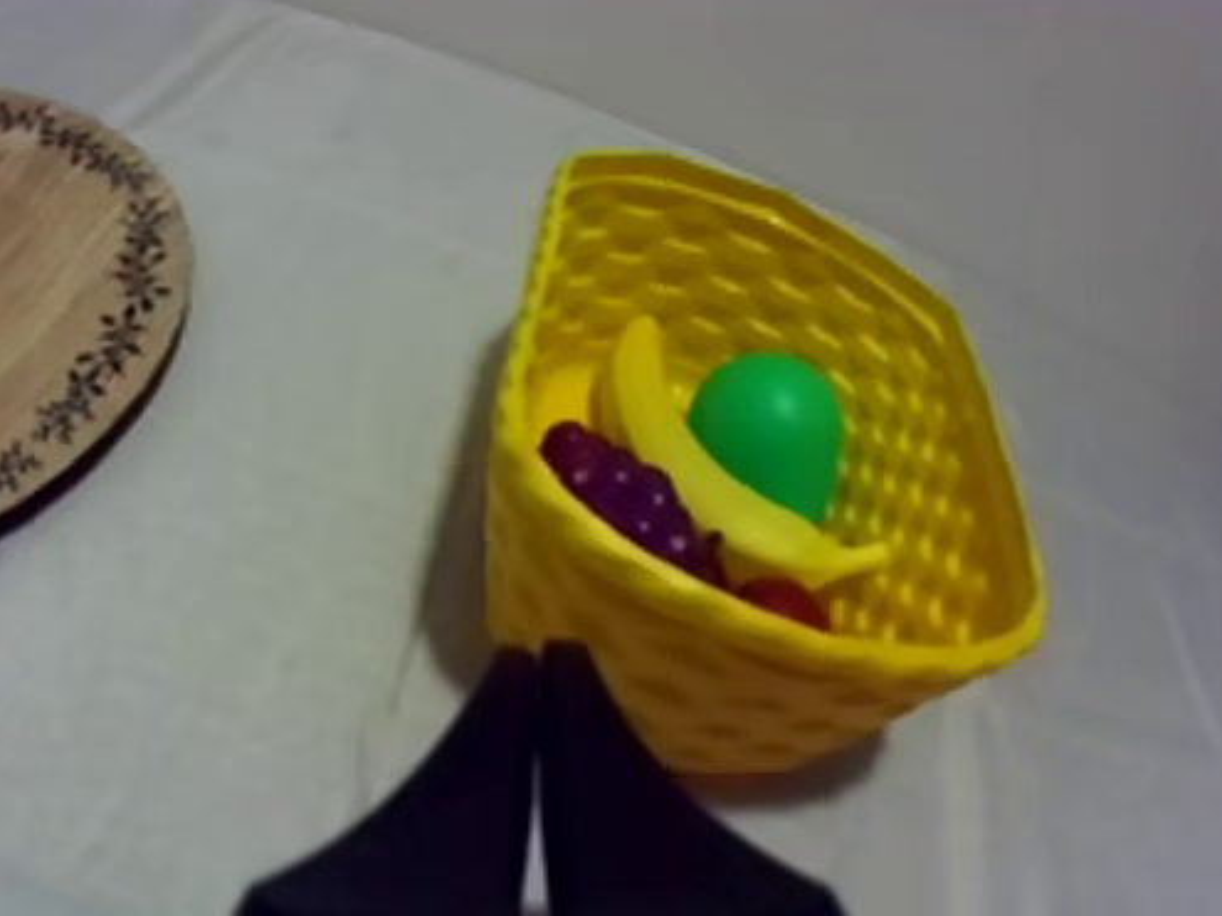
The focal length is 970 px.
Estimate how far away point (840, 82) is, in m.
0.58
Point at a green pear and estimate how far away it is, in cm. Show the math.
Position in the image: (773, 428)
Edges: (699, 386), (841, 457)
Size in the image = √((841 − 699)² + (457 − 386)²) = 159 px
Physical size ≈ 6.4 cm
Distance from the camera = focal length × physical size / size in the image = 970 × 6.4 / 159 = 39.0 cm
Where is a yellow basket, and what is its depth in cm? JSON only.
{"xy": [756, 682], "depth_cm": 23.8}
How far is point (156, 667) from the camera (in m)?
0.27
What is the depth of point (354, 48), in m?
0.56
